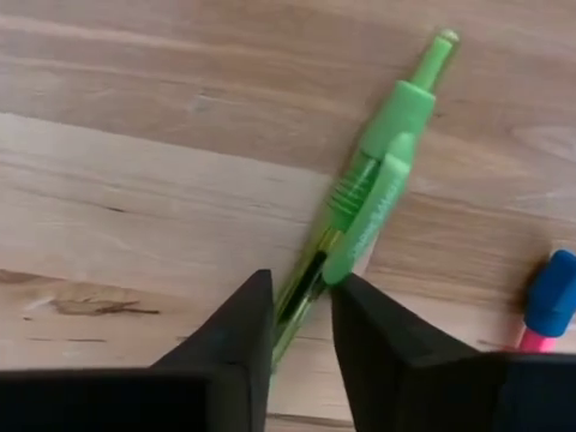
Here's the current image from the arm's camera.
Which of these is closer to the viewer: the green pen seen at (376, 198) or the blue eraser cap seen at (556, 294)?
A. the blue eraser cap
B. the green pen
B
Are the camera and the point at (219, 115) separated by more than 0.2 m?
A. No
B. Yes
A
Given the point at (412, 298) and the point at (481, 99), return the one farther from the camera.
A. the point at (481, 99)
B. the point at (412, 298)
B
